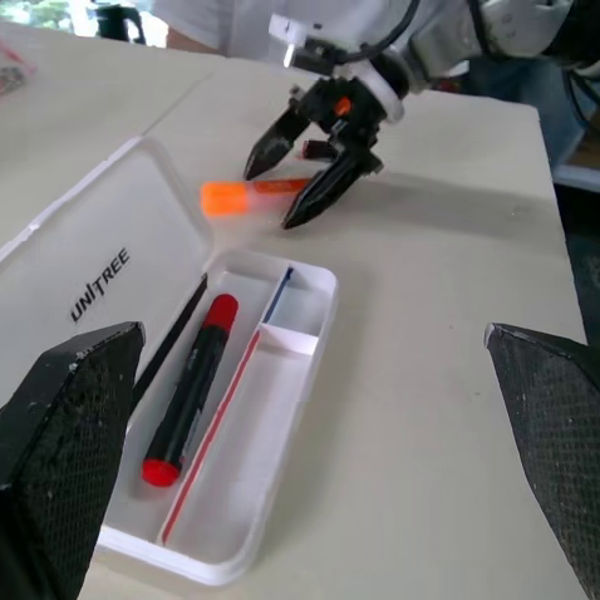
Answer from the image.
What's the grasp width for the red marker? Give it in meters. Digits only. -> 0.016
